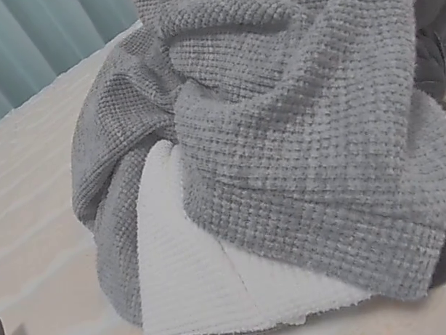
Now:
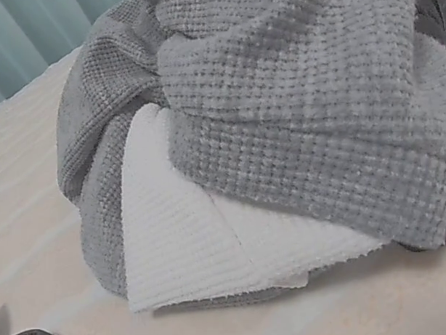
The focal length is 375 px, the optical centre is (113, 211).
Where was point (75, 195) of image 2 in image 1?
[90, 220]
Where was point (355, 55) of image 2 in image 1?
[355, 132]
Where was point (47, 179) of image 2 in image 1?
[61, 198]
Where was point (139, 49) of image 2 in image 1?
[153, 88]
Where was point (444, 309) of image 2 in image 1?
out of view
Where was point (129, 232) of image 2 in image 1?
[145, 268]
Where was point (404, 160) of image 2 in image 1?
[392, 227]
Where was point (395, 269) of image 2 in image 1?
[384, 309]
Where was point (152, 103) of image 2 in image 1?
[165, 140]
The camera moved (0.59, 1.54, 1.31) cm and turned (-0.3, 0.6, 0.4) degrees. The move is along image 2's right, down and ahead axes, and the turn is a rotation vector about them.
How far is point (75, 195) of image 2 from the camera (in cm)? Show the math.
Match in image 1: (90, 220)
Lens distortion: small
Without the rotation = (90, 220) rotated by (0.3, -0.6, -0.4) degrees = (86, 218)
Parallax in y = 218 - 195 = 23 px
Pixels from centre = 218 - 211 = 7 px
Depth = (focal length * move down - pixels from centre * move ahead) / parallax = (375 * 1.54 - 7 * 1.31) / 23 = (577.5 - 9.17) / 23 = 568.33 / 23 = 24.7 cm
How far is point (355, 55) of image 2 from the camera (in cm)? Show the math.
Match in image 1: (355, 132)
Lens distortion: too large to triangulate
Estimated depth ~ 7.7 cm
